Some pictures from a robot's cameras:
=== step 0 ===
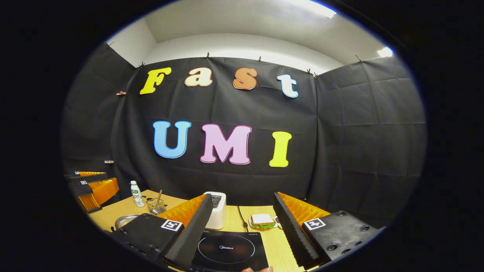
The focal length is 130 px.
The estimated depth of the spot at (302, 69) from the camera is 1205 millimeters.
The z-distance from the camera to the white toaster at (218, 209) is 446 millimeters.
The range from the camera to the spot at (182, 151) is 869 millimeters.
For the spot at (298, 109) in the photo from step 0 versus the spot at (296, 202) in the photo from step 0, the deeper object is the spot at (298, 109) in the photo from step 0.
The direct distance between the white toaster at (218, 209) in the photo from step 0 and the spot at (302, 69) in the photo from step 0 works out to 1731 millimeters.
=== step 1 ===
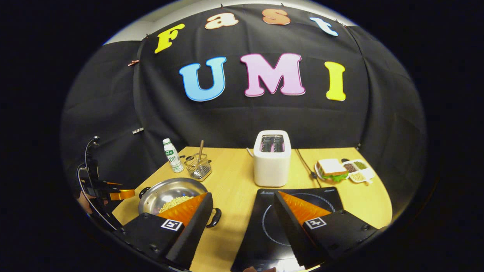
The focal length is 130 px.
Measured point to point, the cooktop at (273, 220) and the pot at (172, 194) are 361 millimeters apart.
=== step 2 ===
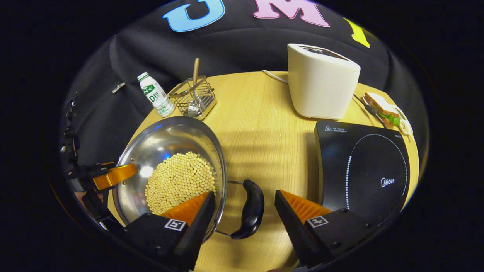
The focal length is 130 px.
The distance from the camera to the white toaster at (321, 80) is 163 millimeters.
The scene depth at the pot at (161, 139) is 222 millimeters.
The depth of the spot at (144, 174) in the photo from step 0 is 738 millimeters.
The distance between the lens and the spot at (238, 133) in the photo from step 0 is 932 millimeters.
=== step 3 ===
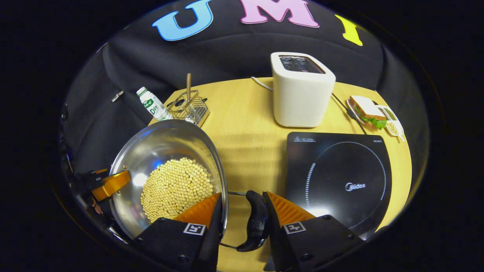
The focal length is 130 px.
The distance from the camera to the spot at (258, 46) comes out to 439 millimeters.
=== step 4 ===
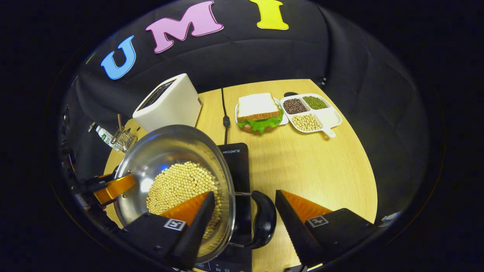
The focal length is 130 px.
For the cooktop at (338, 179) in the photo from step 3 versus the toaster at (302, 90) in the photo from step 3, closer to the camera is the cooktop.
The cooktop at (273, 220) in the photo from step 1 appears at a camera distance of 247 millimeters.
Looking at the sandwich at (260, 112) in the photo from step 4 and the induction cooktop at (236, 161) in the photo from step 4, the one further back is the sandwich.
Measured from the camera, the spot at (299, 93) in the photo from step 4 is 374 millimeters away.
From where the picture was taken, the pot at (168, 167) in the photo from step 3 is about 194 millimeters away.
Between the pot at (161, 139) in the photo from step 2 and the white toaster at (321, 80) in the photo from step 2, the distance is 333 millimeters.
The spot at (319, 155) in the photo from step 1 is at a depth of 577 millimeters.
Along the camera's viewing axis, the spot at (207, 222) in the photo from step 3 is 66 millimeters out.
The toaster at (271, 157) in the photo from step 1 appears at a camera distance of 373 millimeters.
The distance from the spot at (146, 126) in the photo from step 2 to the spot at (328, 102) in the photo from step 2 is 570 millimeters.
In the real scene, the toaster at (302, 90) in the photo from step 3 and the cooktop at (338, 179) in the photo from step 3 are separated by 195 millimeters, point to point.
